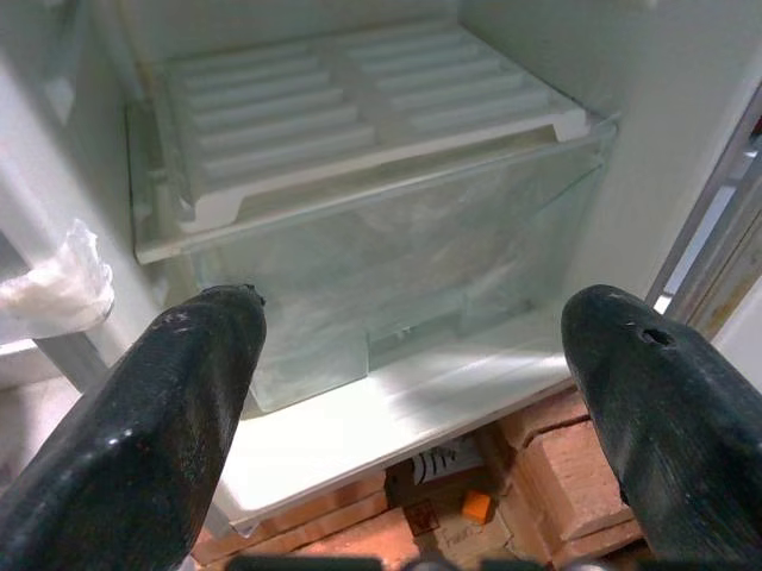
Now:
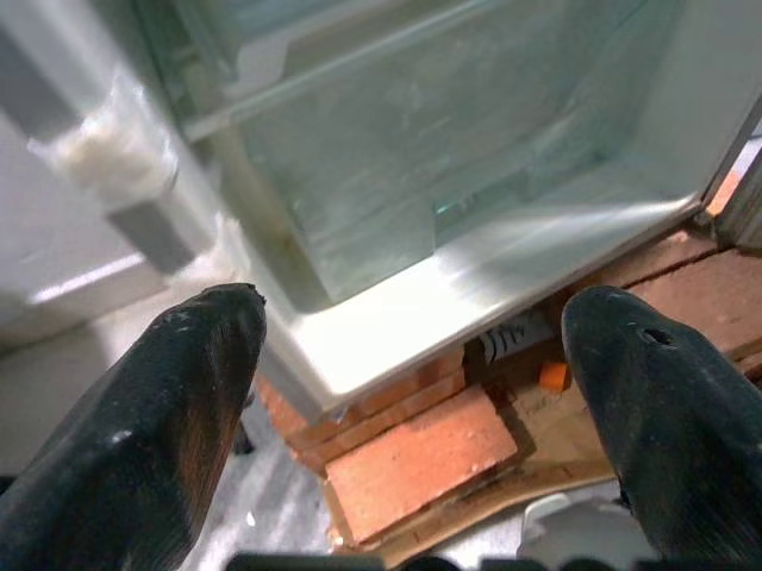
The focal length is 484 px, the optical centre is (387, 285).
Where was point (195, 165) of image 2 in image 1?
[140, 286]
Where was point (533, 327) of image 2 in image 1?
[465, 453]
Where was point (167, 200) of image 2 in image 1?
[97, 330]
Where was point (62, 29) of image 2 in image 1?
[31, 198]
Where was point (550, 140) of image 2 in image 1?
[483, 288]
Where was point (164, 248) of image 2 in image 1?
[87, 370]
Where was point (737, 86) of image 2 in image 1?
[639, 269]
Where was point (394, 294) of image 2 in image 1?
[323, 411]
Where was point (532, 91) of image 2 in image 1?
[466, 247]
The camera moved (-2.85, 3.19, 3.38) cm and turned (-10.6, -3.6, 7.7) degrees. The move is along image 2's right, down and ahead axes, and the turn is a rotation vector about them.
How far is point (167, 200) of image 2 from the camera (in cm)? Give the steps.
Same point in image 1: (97, 330)
Lens distortion: small
With the camera's turn undone = (97, 330) rotated by (10.6, 3.6, -7.7) degrees = (141, 275)
Shift in y = 275 - 200 = 75 px
Pixels from centre = 275 - 285 = -10 px
Depth = (focal length × move down - pixels from centre × move ahead) / shift = (484 × 3.19 - (-10) × 3.38) / 75 = (1543.96 - (-33.8)) / 75 = 1577.76 / 75 = 21.0 cm
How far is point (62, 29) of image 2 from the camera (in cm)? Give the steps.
Same point in image 1: (31, 198)
Lens distortion: small
With the camera's turn undone = (31, 198) rotated by (10.6, 3.6, -7.7) degrees = (48, 155)
Shift in y = 155 - 29 = 126 px
Pixels from centre = 155 - 285 = -130 px
Depth = (focal length × move down - pixels from centre × move ahead) / shift = (484 × 3.19 - (-130) × 3.38) / 126 = (1543.96 - (-439.4)) / 126 = 1983.36 / 126 = 15.7 cm
